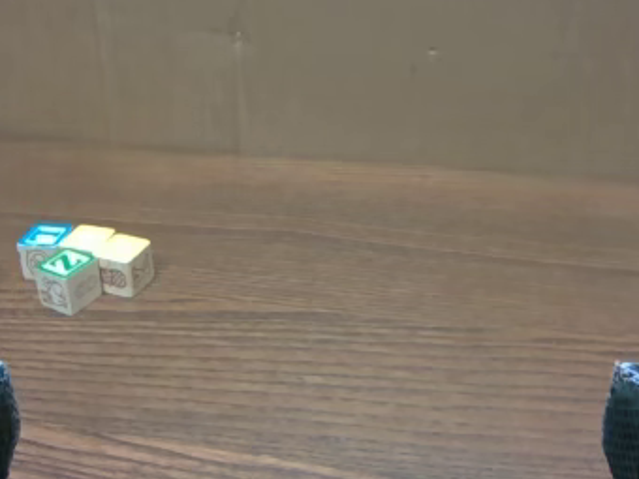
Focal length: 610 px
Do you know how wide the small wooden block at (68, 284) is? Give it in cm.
3.9 centimeters
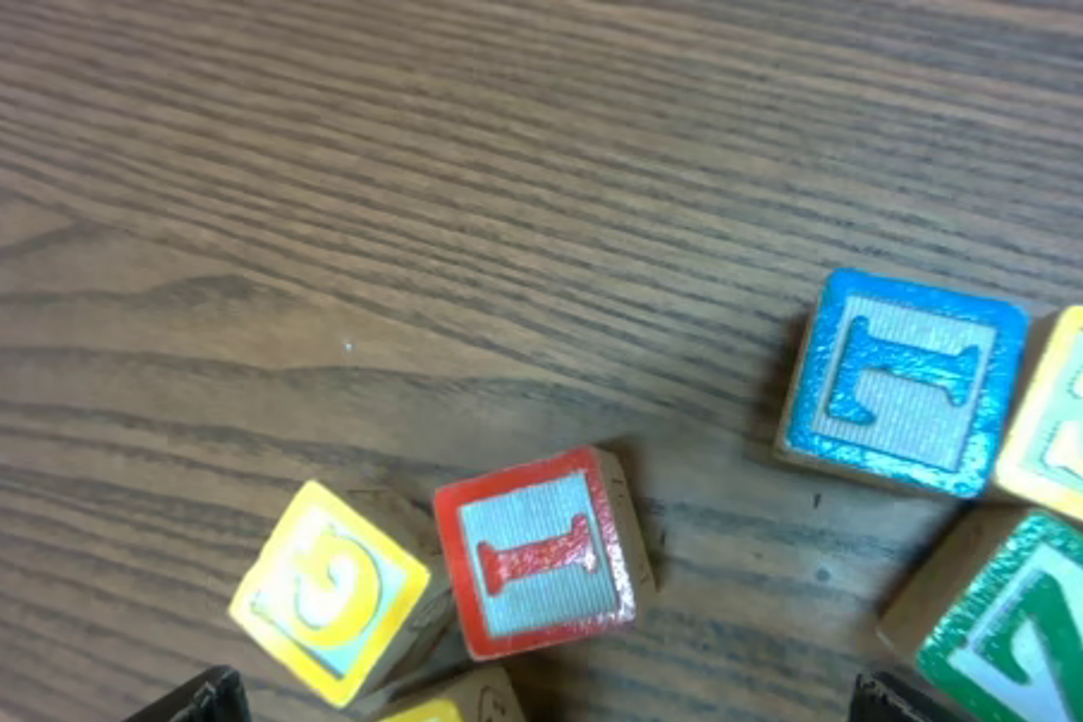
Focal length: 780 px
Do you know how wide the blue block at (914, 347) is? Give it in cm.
3.0 centimeters
